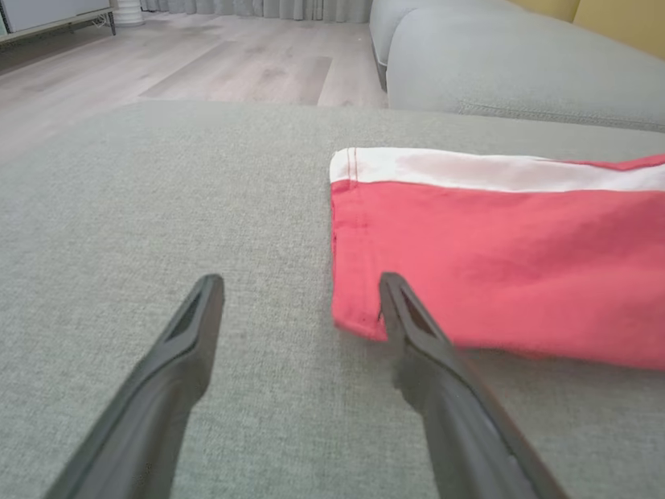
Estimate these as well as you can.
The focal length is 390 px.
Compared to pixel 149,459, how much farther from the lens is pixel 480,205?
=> 17.1 centimetres.
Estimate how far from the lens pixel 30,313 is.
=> 16.7 centimetres.
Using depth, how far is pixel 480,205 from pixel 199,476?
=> 19.3 centimetres.
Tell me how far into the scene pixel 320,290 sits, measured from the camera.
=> 18.6 centimetres.
